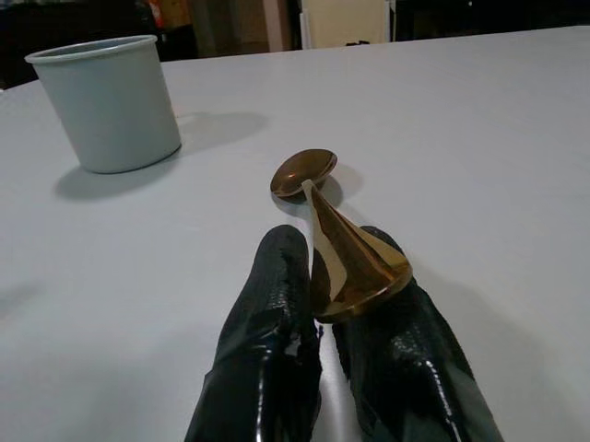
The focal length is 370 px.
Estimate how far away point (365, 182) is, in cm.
20.7
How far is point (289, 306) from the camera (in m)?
0.064
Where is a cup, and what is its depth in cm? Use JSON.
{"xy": [105, 87], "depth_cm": 22.7}
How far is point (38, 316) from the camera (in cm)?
14.7
